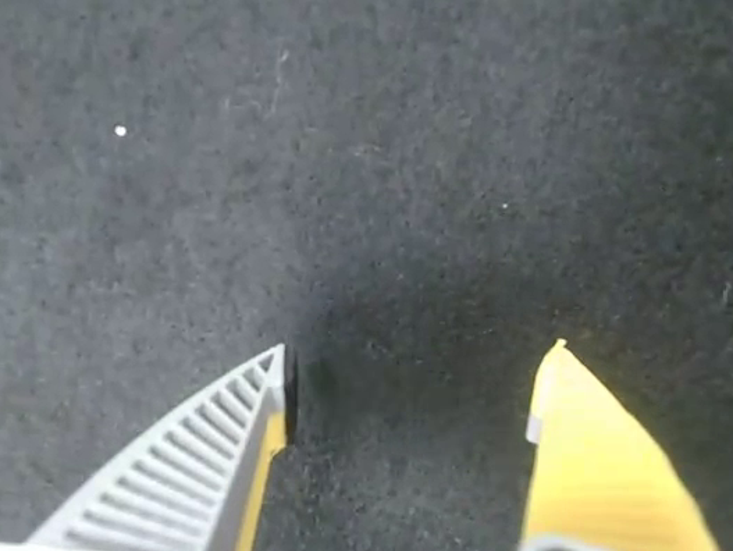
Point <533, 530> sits 3.3 inches from the camera.
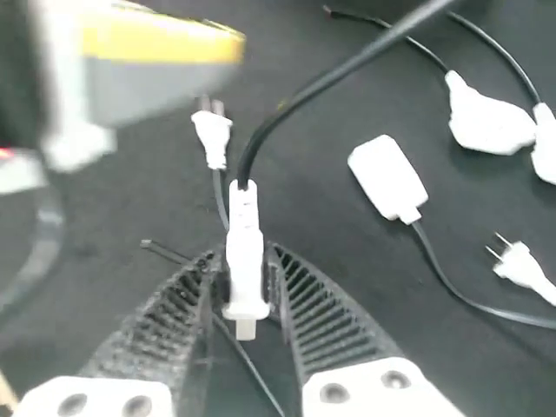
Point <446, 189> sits 10.9 inches from the camera.
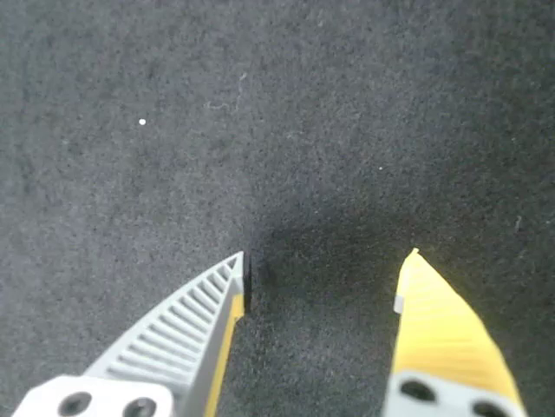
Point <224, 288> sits 4.2 inches from the camera.
